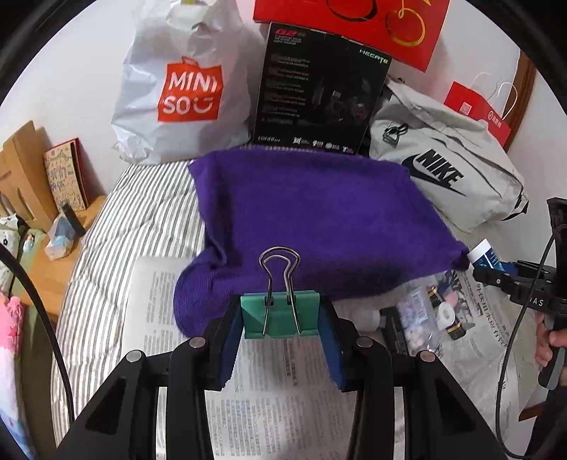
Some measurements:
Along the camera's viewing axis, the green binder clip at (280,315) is 4.3 inches out.
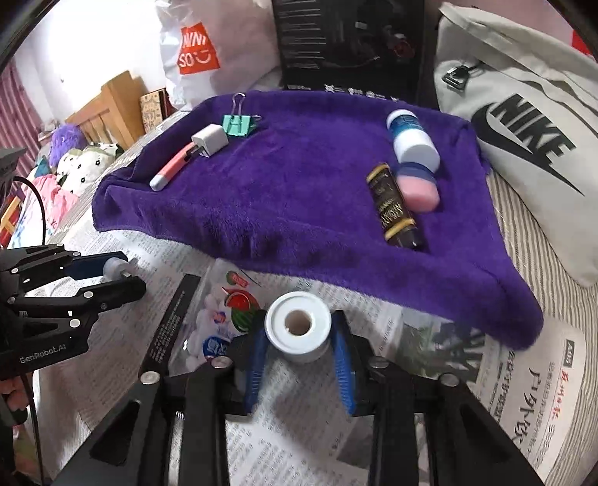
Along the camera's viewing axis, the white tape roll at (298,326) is 4.2 inches out.
